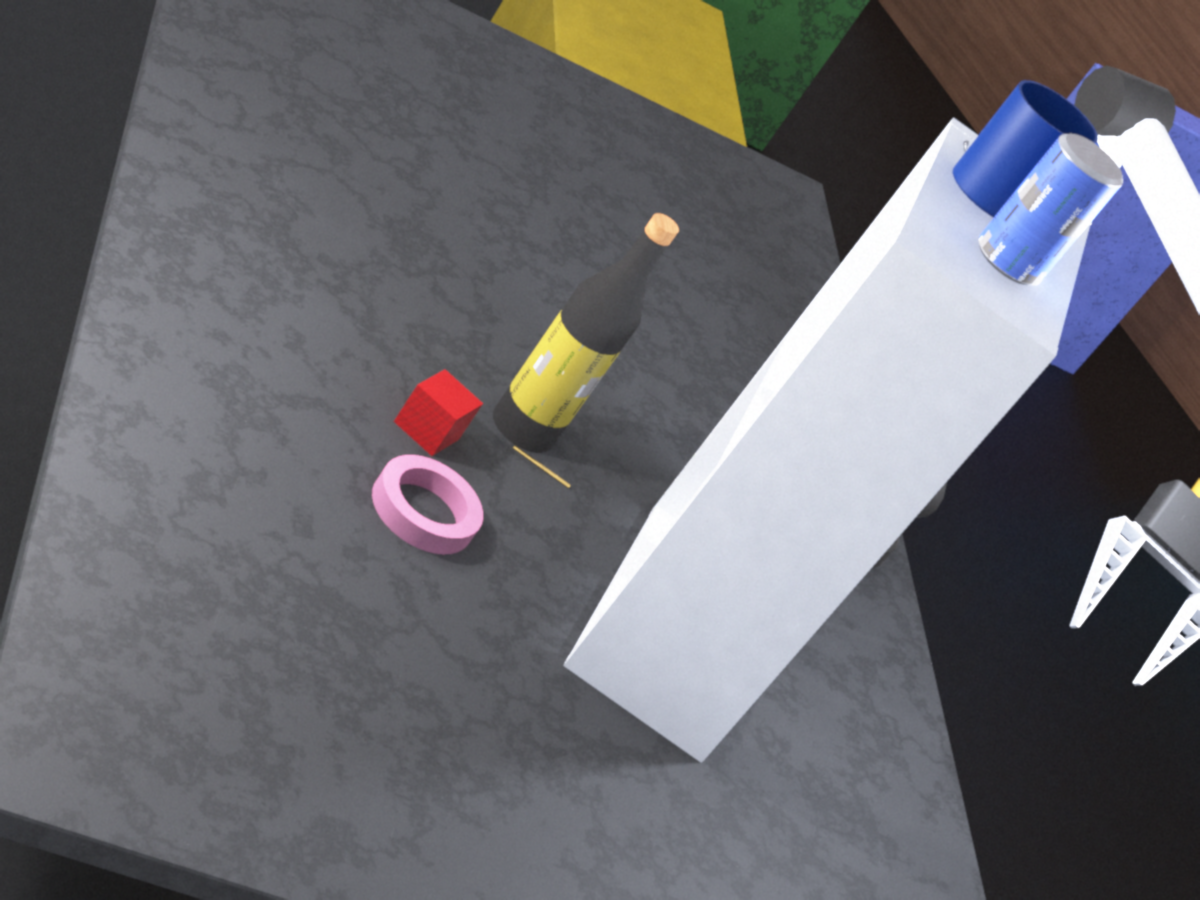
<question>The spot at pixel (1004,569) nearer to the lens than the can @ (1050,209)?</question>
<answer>no</answer>
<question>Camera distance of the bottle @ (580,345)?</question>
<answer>2.21 m</answer>
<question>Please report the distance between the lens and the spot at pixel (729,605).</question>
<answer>1.98 m</answer>
